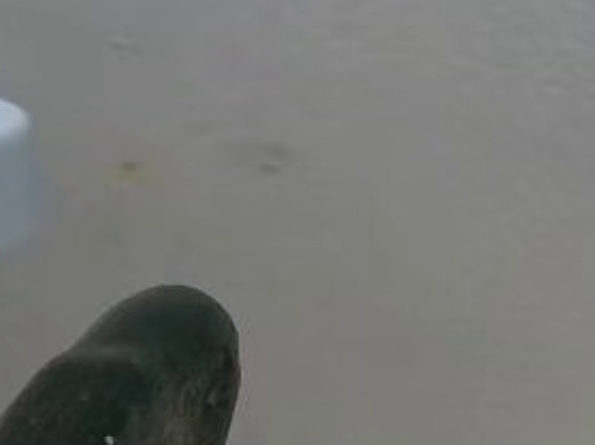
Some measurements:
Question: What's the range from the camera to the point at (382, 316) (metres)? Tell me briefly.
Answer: In camera coordinates, the point at (382, 316) has a depth of 0.389 metres.

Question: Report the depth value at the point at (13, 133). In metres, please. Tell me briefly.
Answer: Along the camera's viewing axis, the point at (13, 133) is 0.287 metres out.

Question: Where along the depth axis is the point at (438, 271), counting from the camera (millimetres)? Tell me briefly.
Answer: In this image, the depth of the point at (438, 271) is roughly 367 millimetres.

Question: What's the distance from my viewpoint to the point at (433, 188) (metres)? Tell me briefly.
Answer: The range from the camera to the point at (433, 188) is 0.353 metres.

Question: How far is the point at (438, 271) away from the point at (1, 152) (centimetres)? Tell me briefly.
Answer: Measured in 3D, the distance from the point at (438, 271) to the point at (1, 152) is 17.5 centimetres.

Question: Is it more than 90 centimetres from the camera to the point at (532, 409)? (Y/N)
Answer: N

